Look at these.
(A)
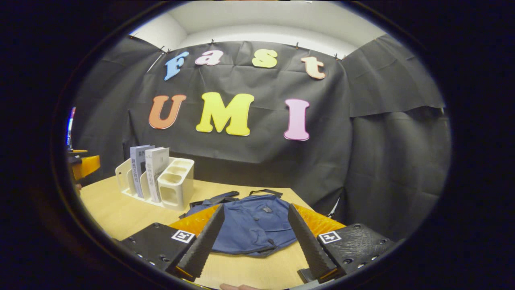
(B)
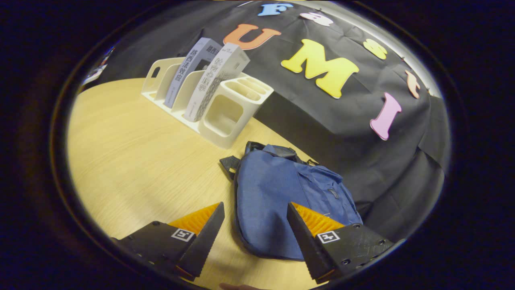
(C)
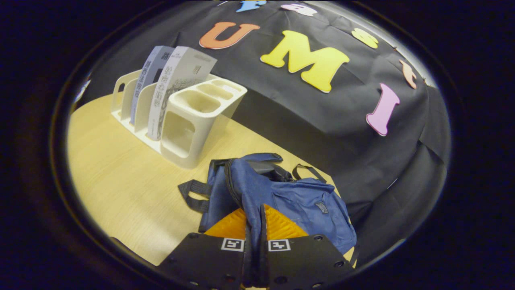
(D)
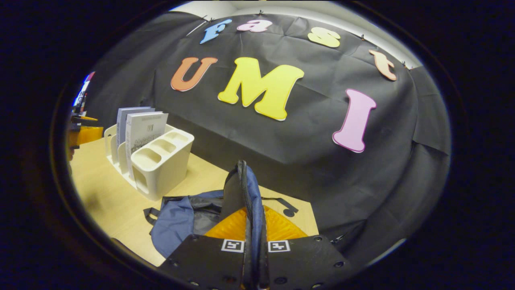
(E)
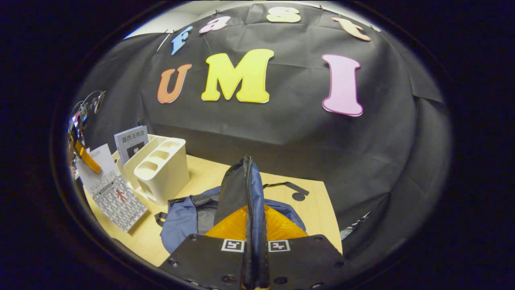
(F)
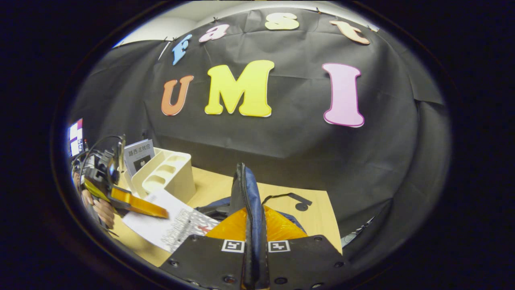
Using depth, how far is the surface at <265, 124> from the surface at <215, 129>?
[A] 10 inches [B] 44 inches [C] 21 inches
[A]

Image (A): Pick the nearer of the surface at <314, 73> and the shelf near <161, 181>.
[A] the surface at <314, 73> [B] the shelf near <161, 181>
[B]

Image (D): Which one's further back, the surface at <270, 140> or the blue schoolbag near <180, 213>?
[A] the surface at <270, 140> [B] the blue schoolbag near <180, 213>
[A]

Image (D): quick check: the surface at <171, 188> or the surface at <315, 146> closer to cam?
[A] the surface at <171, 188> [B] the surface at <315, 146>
[A]

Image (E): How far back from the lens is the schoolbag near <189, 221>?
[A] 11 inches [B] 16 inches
[A]

